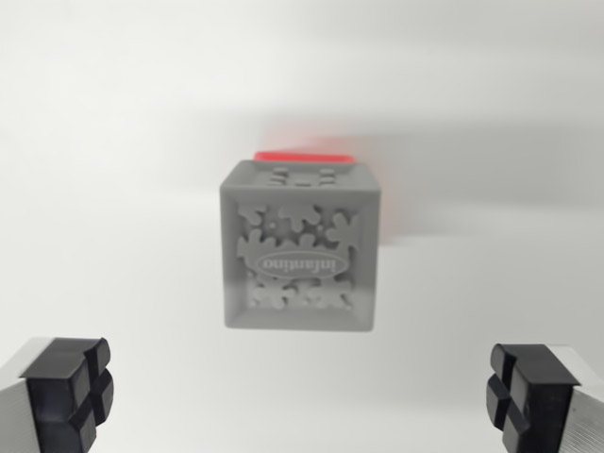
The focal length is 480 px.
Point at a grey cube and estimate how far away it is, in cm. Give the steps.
Pixel: (300, 221)
Edges: (223, 243), (377, 248)
Size in the image = √((377 − 223)² + (248 − 243)²) = 154 px
Actual size ≈ 5.4 cm
Depth = focal length × actual size / size in the image = 480 × 5.4 / 154 = 16.8 cm
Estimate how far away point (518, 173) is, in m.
0.26
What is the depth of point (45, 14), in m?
0.25
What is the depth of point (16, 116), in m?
0.26
